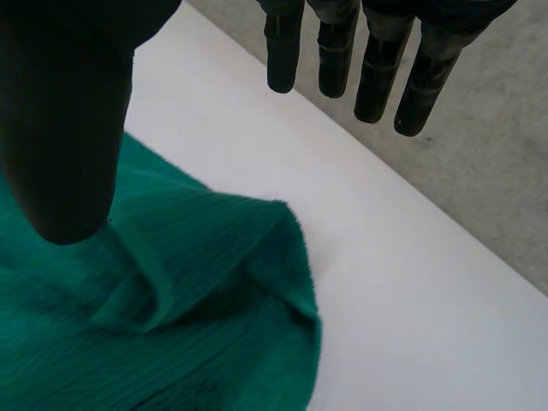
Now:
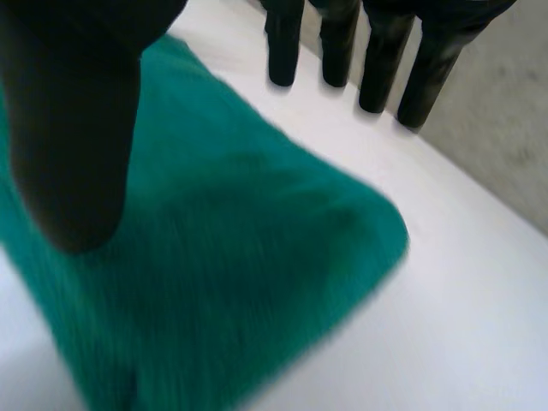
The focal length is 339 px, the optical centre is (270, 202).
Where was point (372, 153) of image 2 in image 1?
[275, 150]
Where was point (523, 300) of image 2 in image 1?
[407, 284]
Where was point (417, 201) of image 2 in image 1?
[316, 198]
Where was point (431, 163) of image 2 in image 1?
[341, 152]
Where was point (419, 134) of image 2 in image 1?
[335, 119]
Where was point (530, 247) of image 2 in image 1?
[427, 227]
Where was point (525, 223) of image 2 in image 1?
[429, 201]
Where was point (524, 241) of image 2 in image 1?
[423, 221]
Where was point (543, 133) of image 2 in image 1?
[440, 117]
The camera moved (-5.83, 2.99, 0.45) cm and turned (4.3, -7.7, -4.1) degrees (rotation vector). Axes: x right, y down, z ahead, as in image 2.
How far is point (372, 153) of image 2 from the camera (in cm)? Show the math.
Same point in image 1: (275, 150)
Lens distortion: small
Corrected for the turn = (275, 150) rotated by (-4.3, 7.7, 4.1) degrees = (324, 177)
Disparity in x = 324 - 372 = -48 px
Pixels from centre = 324 - 270 = 54 px
Depth = (focal length * move right - pixels from centre * move ahead) / disparity = (339 * (-5.83) - 54 * 0.45) / (-48) = (-1976.37 - 24.3) / (-48) = -2000.67 / (-48) = 41.7 cm
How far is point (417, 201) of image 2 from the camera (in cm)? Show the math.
Same point in image 1: (316, 198)
Lens distortion: small
Corrected for the turn = (316, 198) rotated by (-4.3, 7.7, 4.1) degrees = (363, 229)
Disparity in x = 363 - 417 = -54 px
Pixels from centre = 363 - 270 = 93 px
Depth = (focal length * move right - pixels from centre * move ahead) / disparity = (339 * (-5.83) - 93 * 0.45) / (-54) = (-1976.37 - 41.85) / (-54) = -2018.22 / (-54) = 37.4 cm
